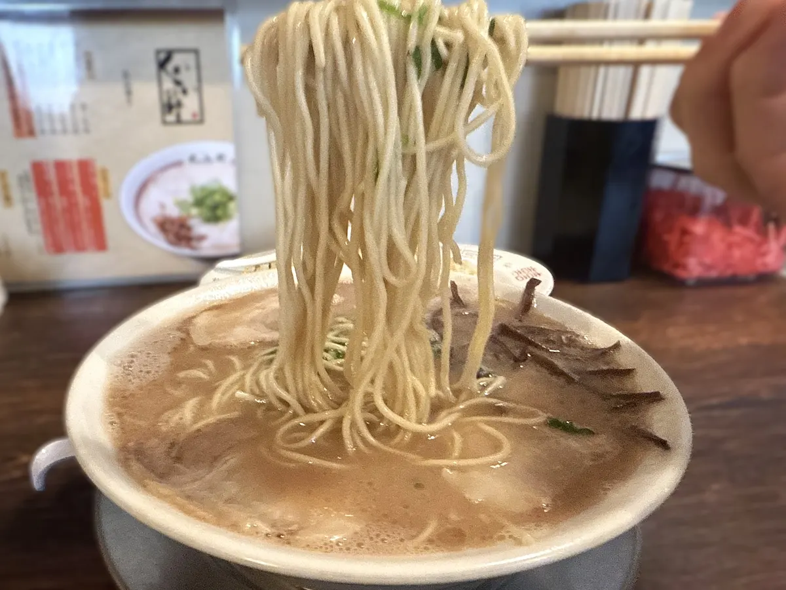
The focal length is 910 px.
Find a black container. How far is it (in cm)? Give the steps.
Location: (591, 196)
Opposite edges: (577, 279), (604, 122)
Span in pixels = sqrt((604 - 577)^2 + (279 - 122)^2) = 159 px
Physical span: about 11.3 cm
Distance from the camera = focal length * physical span / span in pixels = 910 * 11.3 / 159 = 64.7 cm
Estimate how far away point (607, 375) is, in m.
0.376
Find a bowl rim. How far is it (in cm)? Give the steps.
Location: (329, 561)
Opposite edges: (70, 438), (636, 523)
Span in pixels = sqrt((636 - 70)^2 + (523 - 438)^2) = 572 px
Physical span: about 18.6 cm
Distance from the camera = focal length * physical span / span in pixels = 910 * 18.6 / 572 = 29.6 cm
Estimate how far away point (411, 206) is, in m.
0.341
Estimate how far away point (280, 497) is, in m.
0.322
